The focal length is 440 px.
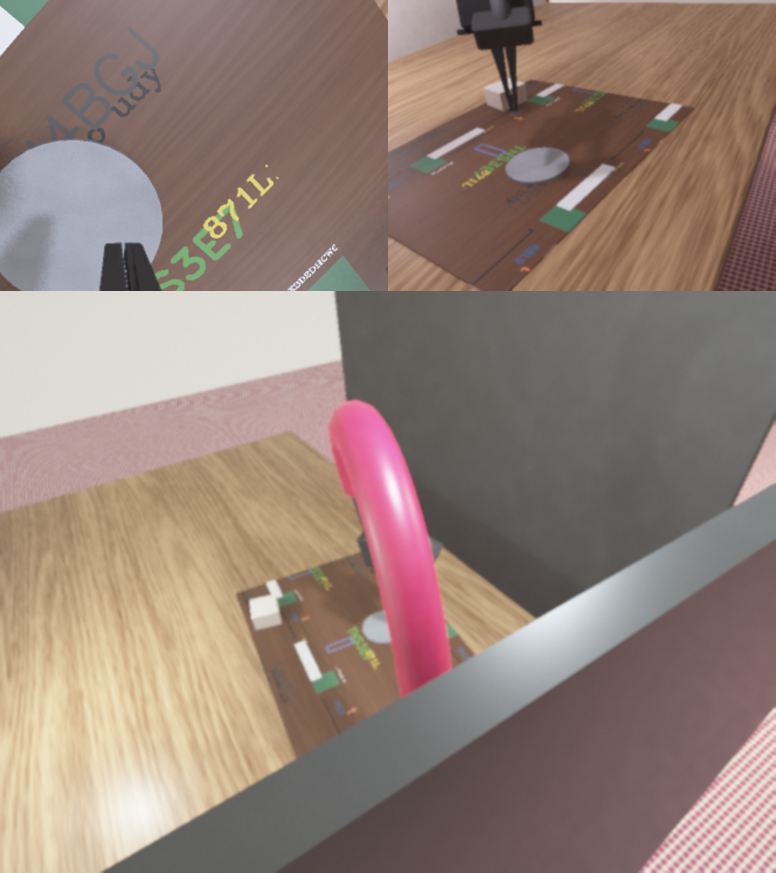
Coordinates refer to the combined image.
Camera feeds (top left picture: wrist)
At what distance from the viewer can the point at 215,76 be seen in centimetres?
20.2

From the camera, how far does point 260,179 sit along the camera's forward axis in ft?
0.73

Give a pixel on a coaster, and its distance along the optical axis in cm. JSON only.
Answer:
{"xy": [66, 218], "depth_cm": 19.6}

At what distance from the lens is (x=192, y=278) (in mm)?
226

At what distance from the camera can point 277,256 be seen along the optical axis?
0.775 ft

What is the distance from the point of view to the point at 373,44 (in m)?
0.22

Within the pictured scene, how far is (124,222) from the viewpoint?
0.670 feet

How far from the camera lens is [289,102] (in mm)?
215

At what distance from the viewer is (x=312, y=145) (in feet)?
0.74
